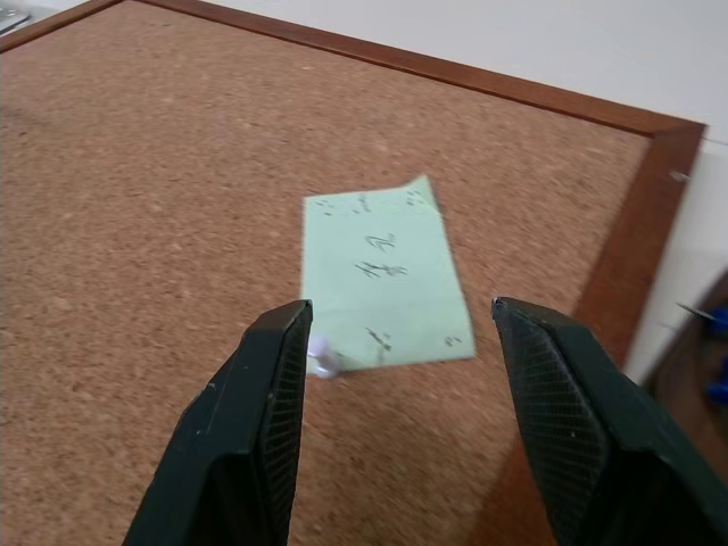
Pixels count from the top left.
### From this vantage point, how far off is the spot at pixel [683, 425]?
11.1cm

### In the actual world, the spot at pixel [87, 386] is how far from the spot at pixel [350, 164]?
12.4cm

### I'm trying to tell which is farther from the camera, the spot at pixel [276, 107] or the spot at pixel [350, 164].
The spot at pixel [276, 107]

